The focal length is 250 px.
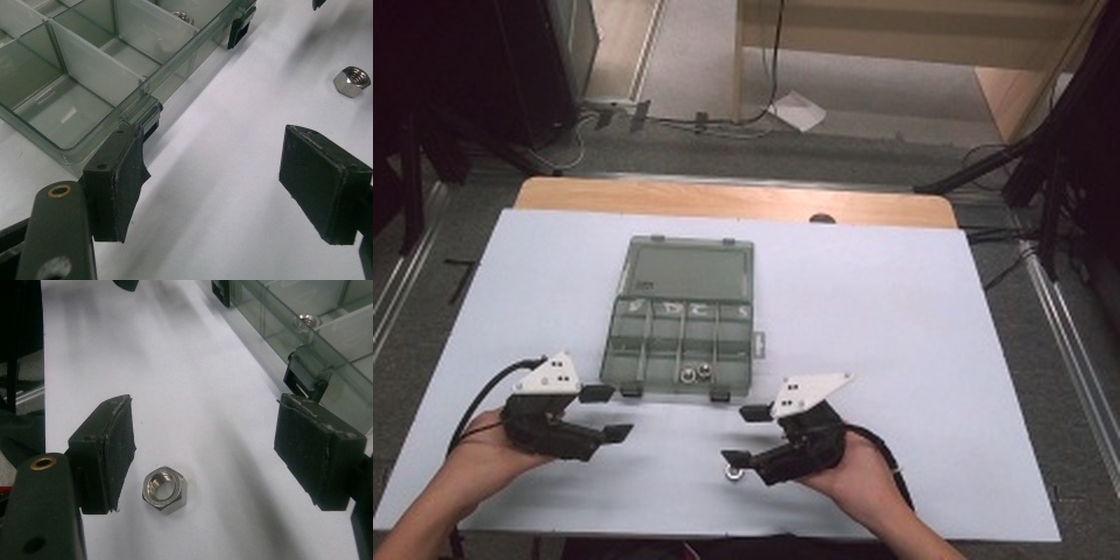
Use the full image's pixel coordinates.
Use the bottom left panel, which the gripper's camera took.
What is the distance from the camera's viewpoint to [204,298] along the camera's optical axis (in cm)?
23.1

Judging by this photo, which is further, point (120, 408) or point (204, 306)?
point (204, 306)

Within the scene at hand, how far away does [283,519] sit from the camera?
120mm

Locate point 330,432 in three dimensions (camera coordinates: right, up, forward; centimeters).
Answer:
(4.1, -0.3, 7.2)

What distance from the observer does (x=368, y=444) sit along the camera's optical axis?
5.20 inches

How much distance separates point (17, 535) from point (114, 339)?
0.665 ft

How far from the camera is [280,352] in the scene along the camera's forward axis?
168 millimetres

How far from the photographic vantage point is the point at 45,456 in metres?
0.072

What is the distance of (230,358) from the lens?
0.184 m

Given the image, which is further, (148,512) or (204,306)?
(204,306)

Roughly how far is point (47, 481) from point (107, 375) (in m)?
0.151

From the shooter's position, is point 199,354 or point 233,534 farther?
point 199,354

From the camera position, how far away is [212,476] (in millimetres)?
139

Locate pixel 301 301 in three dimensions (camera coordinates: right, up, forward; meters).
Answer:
(0.078, 0.081, 0.171)

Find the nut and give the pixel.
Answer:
[166, 489]

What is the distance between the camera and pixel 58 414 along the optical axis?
0.625 ft

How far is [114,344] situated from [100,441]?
0.563 ft

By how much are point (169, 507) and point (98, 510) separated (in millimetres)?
54
